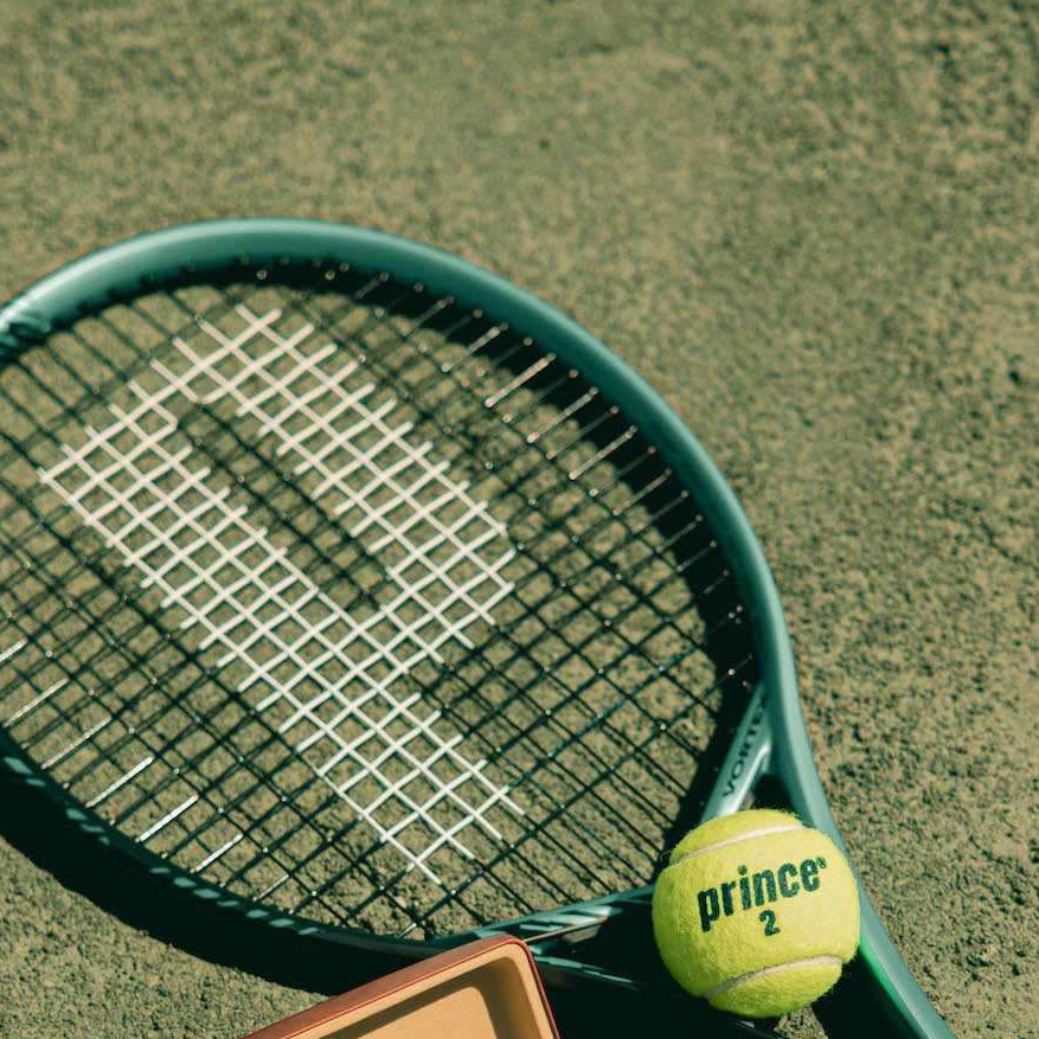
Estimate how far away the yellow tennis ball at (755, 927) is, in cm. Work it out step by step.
Edges: (652, 913), (860, 913)
Actual size ~ 6.5 cm
Apparent size = 860 - 652 = 208 px
Focal length ~ 4080 px
Distance = focal length * actual size / apparent size = 4080 * 6.5 / 208 = 127.5 cm
